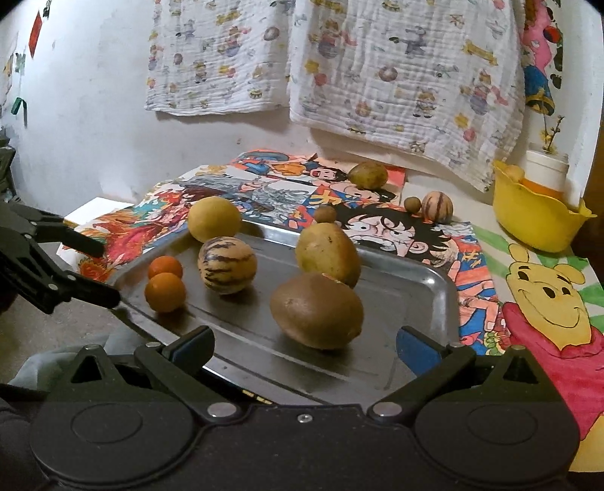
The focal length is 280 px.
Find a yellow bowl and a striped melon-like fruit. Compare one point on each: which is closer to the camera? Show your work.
Yellow bowl: pixel (540, 220), depth: about 31.1 cm
Striped melon-like fruit: pixel (227, 263), depth: about 21.8 cm
Depths: 21.8 < 31.1
Answer: striped melon-like fruit
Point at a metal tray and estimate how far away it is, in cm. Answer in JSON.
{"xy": [399, 292], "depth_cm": 26.2}
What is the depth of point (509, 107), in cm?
35.4
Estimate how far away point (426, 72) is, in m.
0.405
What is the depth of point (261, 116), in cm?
60.6
